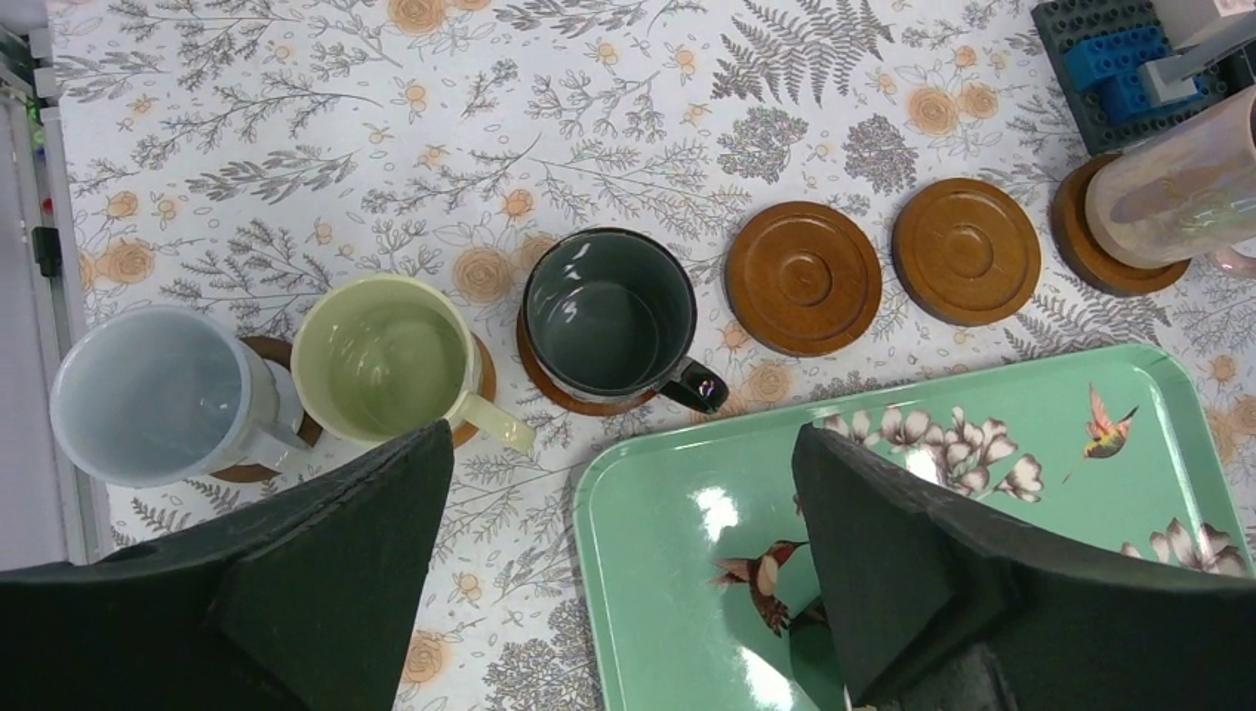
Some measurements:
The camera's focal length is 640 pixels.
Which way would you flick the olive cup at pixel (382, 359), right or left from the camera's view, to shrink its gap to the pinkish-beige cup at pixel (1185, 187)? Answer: right
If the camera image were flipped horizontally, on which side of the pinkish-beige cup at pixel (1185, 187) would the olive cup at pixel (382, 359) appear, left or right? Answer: right
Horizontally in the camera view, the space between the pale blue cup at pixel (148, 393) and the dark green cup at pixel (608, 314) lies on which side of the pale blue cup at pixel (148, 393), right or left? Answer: right
